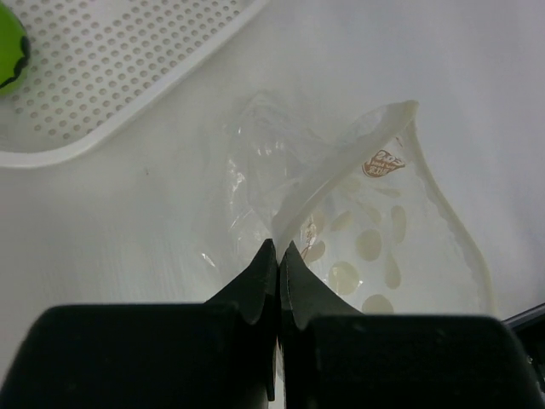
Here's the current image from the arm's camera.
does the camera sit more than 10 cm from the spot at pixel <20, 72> yep
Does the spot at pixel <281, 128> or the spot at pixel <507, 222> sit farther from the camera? spot at pixel <507, 222>
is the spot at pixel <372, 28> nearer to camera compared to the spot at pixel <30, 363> nope
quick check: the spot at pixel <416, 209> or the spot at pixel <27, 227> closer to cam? spot at pixel <27, 227>
